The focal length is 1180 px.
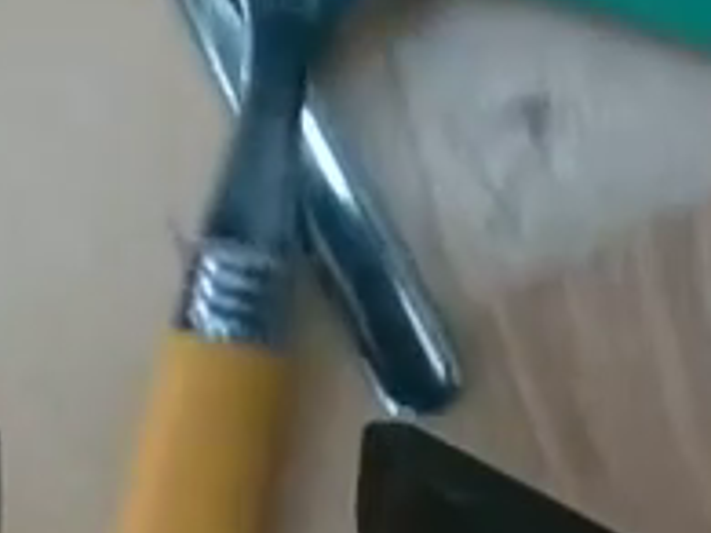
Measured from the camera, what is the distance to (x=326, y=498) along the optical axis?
0.13 metres

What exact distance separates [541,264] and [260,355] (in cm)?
3.1

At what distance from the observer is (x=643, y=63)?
13.3cm

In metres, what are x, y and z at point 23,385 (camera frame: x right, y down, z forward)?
(-0.038, 0.014, 0.131)

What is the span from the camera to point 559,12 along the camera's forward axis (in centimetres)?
13.3

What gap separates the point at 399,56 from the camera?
5.24 inches

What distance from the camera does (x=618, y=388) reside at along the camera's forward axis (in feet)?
0.43

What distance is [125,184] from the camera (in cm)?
13.2

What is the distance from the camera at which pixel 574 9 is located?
13.3 cm

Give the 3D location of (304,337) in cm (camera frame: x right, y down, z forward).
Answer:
(-0.6, 0.8, 13.2)

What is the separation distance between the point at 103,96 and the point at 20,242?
19mm

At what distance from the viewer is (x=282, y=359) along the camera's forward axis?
128mm

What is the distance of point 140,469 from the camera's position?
0.12m

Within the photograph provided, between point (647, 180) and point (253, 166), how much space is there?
41mm

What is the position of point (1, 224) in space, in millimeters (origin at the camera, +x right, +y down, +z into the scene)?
(-41, -5, 132)
